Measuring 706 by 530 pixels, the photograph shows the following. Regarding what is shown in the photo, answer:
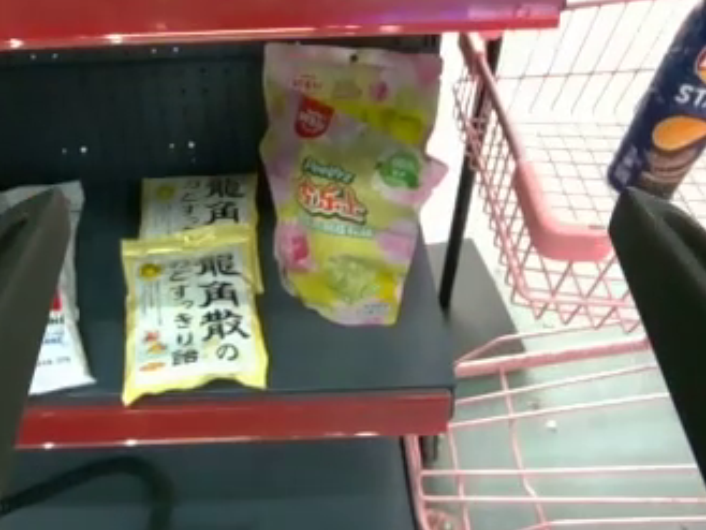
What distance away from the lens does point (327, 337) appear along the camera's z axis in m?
0.67

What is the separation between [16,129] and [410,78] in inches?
16.42

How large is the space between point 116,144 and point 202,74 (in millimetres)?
133

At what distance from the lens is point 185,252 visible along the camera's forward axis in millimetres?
697

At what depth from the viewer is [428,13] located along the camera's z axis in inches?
13.31

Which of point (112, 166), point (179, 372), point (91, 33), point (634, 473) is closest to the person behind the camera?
point (91, 33)

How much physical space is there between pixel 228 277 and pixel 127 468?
441 millimetres

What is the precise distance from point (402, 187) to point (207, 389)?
0.24 meters

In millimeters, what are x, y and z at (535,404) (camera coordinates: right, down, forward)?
(294, 227, 1202)

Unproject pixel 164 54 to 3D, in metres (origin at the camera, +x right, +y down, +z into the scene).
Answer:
(-0.187, -0.209, 0.676)

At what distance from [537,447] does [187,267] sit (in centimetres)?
70.8

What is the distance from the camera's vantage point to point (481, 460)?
112.9 cm

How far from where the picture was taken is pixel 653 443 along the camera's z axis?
3.847ft

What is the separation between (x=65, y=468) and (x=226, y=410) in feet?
1.56

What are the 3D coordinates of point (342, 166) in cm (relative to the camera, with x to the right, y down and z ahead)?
(-1.0, -8.4, 59.7)

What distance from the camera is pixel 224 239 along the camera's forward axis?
71.2cm

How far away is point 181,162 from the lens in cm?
77.1

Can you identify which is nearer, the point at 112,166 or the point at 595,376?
the point at 112,166

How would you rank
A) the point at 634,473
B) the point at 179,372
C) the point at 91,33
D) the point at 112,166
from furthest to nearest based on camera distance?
the point at 634,473 > the point at 112,166 > the point at 179,372 > the point at 91,33

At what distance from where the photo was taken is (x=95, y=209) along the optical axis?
0.75 meters

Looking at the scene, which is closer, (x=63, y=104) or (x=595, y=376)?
(x=63, y=104)

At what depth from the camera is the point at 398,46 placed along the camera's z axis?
67.3 centimetres
